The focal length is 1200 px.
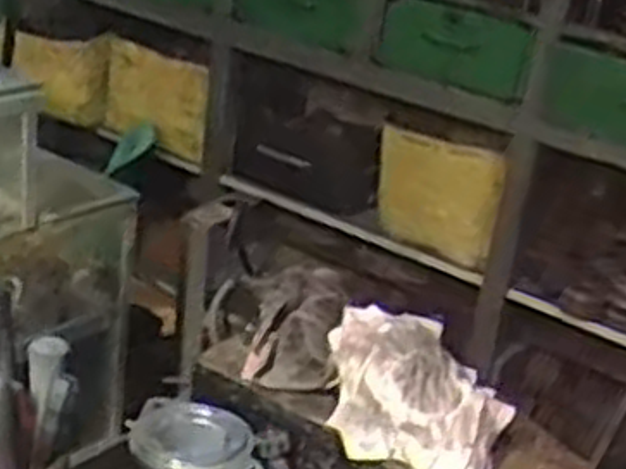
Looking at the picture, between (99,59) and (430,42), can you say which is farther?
(99,59)

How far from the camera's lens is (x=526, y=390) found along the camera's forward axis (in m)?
2.064

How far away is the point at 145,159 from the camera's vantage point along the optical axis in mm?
2378

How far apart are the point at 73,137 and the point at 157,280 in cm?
34.1

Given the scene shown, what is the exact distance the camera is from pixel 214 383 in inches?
44.36

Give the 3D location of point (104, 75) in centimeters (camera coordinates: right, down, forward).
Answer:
(-41.3, -31.4, 237.8)

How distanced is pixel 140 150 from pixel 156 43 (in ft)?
0.692

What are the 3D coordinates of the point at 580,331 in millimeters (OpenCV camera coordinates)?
(427, 157, 1944)

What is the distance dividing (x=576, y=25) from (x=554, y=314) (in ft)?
1.497

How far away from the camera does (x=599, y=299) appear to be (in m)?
1.860

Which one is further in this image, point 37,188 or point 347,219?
point 347,219

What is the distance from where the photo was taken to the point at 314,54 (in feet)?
6.839

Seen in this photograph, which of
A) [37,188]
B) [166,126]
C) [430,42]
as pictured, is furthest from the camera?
[166,126]

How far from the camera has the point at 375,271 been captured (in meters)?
2.251

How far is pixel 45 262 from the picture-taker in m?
1.137

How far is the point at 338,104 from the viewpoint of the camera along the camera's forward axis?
2.128 meters

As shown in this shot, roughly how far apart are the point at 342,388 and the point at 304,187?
117.2cm

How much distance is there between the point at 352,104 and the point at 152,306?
0.780 m

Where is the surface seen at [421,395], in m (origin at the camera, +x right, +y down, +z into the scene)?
(0.095, 0.141, 1.043)

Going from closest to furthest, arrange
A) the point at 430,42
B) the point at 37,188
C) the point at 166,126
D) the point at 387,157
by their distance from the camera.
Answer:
the point at 37,188, the point at 430,42, the point at 387,157, the point at 166,126

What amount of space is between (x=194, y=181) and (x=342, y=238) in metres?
0.340

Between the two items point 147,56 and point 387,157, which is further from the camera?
point 147,56

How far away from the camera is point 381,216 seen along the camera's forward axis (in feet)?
7.108
